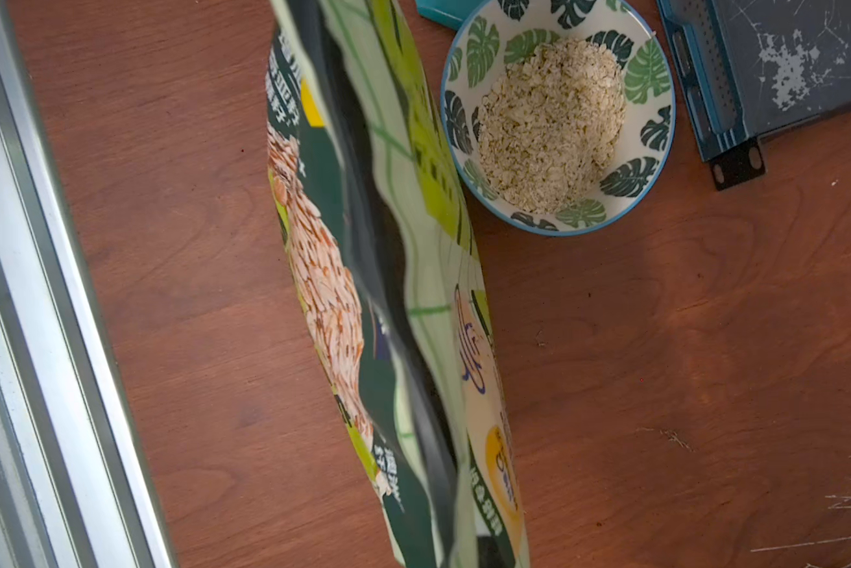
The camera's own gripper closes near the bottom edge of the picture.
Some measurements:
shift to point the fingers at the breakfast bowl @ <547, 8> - 3.6 centimeters to the right and 12.2 centimeters up
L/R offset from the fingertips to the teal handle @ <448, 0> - 2.0 centimeters to the left
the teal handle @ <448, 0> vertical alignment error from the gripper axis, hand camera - 12.9 centimeters up
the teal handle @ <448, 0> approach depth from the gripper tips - 25.1 centimeters
